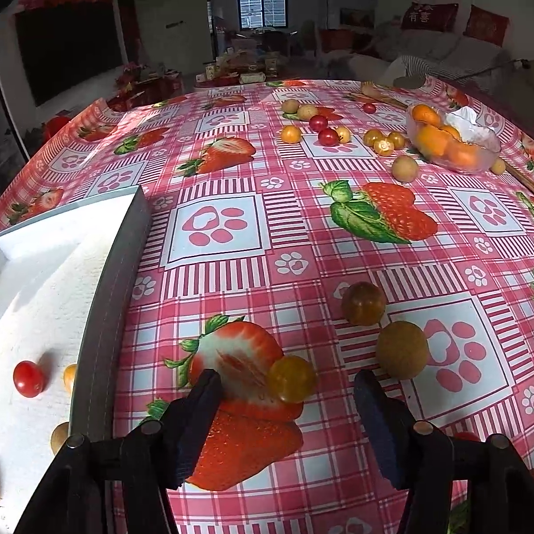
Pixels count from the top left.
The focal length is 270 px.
Is a gripper opening of 0.01 meters wide enough to fit around the brown tomato at (363,303)? (yes/no)
No

Along the camera's axes, how far is it from the yellow cherry tomato at (291,379) to the brown tomato at (363,303) in each of left/right, up/down and forward/back?
0.035 meters right, 0.032 meters up, 0.019 meters forward

State whether the brown tomato at (363,303) lies to the right or left of the white tray at (107,284) as seen in the image.
Right

For the yellow cherry tomato at (291,379) to end up at the tan longan, does it shift right or left?
Right

In the wrist camera image, which vertical direction is the yellow cherry tomato at (291,379) from the white tray at (107,284)? Reply with down or up.
Down

